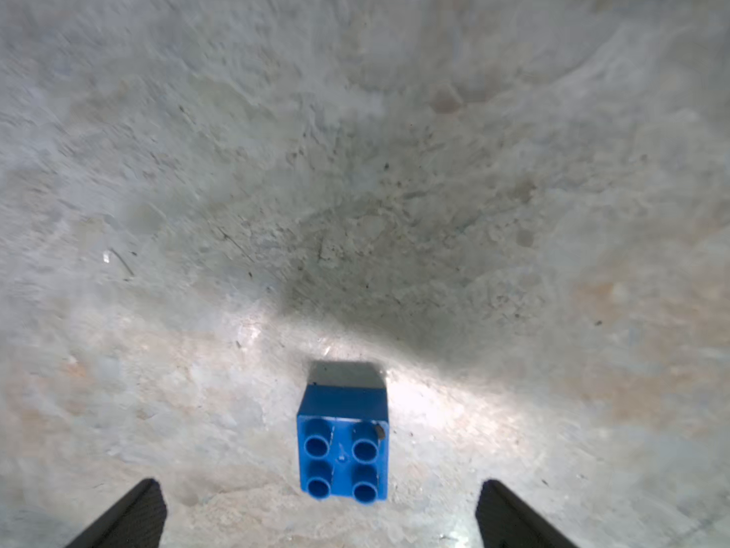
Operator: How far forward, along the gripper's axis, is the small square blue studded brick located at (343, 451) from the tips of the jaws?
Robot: 0.7 inches
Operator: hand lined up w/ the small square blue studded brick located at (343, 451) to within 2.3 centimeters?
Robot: yes
